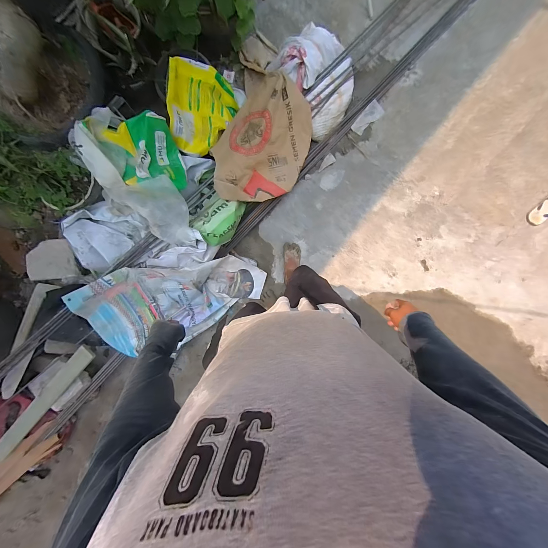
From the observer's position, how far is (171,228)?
3.553 feet

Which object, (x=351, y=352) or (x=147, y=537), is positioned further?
(x=351, y=352)

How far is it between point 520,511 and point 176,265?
1.165 metres

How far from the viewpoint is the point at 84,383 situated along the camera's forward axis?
49.58 inches

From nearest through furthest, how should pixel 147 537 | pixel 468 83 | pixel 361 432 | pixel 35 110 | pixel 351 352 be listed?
pixel 147 537
pixel 361 432
pixel 351 352
pixel 35 110
pixel 468 83

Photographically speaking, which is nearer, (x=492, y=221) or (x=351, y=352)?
(x=351, y=352)

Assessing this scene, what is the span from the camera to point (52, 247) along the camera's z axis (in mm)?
1295

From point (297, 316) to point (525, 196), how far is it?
5.801 feet

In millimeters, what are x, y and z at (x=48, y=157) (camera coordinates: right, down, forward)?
(-971, -503, 1043)

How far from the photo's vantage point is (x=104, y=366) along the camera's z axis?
131.9 cm

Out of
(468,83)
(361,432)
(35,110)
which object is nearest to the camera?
(361,432)

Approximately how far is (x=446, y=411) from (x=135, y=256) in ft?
4.078

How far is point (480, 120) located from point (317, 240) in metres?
1.127

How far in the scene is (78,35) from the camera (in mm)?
971

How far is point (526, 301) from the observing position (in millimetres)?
1318

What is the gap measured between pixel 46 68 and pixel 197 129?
616mm

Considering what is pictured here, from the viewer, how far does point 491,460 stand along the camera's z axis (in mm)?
149

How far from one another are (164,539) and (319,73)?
63.13 inches

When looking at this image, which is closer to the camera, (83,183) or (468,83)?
(83,183)

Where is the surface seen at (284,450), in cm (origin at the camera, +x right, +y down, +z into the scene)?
(0.7, 12.2, 16.8)

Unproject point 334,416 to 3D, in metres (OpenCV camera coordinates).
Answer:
(0.048, 0.113, 0.191)

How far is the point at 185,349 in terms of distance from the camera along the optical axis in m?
1.336

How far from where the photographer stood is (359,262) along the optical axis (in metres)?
1.357
